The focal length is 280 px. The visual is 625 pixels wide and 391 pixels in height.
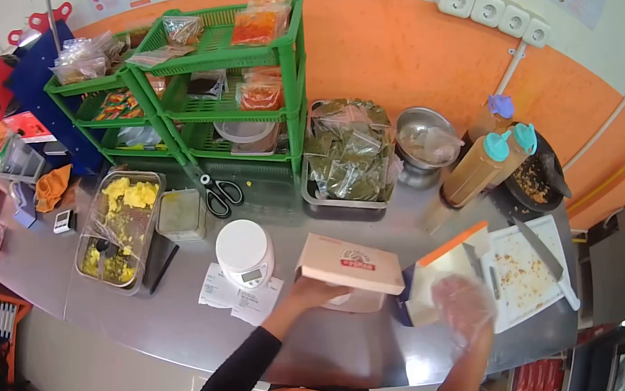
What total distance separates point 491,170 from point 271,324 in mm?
509

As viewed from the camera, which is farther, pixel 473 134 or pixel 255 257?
pixel 473 134

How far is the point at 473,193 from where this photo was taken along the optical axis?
0.57 metres

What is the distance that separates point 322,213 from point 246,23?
45.3 centimetres

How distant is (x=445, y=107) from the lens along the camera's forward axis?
0.80 m

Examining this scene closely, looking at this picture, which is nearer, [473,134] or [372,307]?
[372,307]

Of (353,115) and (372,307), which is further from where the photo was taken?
(353,115)

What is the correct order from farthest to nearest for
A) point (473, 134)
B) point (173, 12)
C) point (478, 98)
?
point (478, 98)
point (473, 134)
point (173, 12)

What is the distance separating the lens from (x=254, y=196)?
65.3 cm

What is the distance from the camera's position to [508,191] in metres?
0.67

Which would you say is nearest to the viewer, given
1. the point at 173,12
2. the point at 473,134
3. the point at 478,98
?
the point at 173,12

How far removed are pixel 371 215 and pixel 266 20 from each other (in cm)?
49.2

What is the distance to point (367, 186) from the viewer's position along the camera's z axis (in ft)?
2.04

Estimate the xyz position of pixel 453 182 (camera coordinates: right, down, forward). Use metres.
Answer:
(0.340, -0.031, 0.610)

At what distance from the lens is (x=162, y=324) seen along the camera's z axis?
502 mm

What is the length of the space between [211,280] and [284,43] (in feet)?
1.57

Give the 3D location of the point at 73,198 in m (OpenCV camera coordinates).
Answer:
(-0.787, 0.009, 0.679)

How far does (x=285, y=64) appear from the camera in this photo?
39.1cm

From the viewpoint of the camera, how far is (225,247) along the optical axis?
1.840ft

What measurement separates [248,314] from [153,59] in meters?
0.51

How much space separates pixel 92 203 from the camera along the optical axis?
0.55 metres

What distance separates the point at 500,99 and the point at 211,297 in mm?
789

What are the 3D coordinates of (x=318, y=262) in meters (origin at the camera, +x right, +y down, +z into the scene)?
(0.011, 0.108, 0.446)
